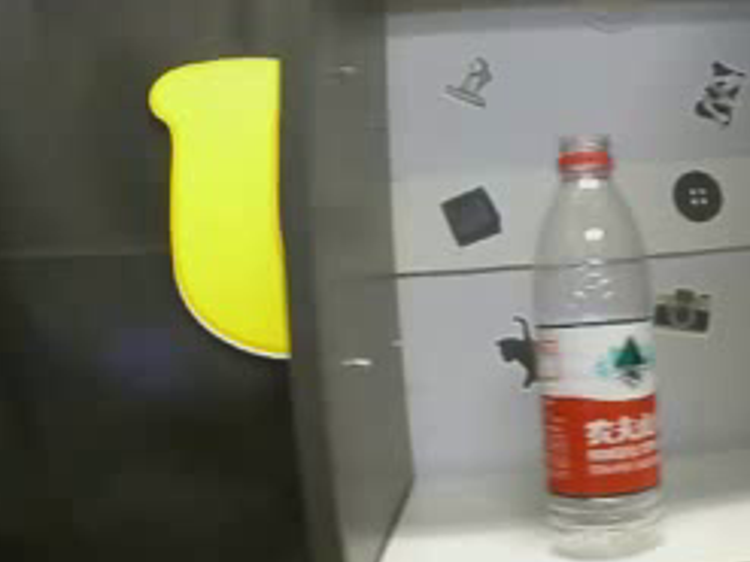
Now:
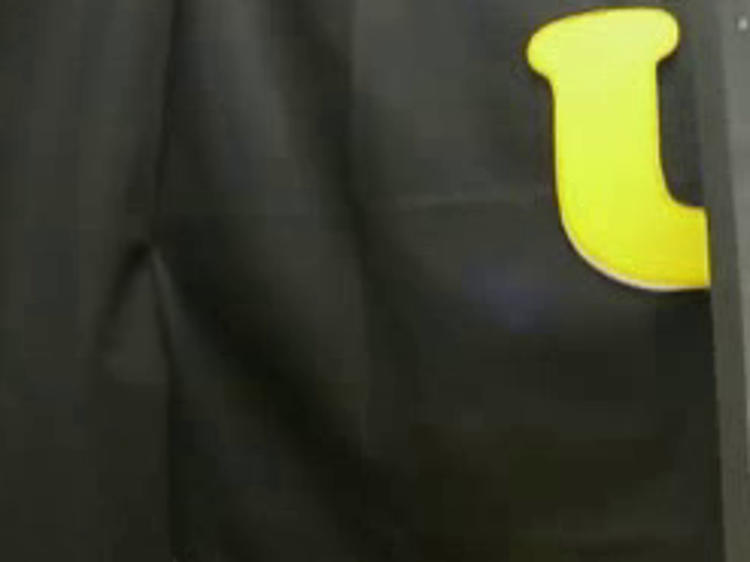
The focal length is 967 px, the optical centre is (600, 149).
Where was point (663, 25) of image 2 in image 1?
[272, 77]
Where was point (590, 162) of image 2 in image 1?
[203, 218]
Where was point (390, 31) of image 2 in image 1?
[20, 65]
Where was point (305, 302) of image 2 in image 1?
out of view
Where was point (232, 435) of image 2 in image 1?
out of view
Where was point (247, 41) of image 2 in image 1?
out of view
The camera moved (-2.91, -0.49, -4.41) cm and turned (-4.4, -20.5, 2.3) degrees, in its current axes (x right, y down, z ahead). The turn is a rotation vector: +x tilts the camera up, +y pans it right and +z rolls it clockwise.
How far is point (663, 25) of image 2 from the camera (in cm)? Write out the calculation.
Same point in image 1: (272, 77)
Lens distortion: too large to triangulate
Estimated depth ≈ 98.5 cm
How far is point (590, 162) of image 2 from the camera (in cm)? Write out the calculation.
Same point in image 1: (203, 218)
Lens distortion: too large to triangulate
Estimated depth ≈ 96.8 cm
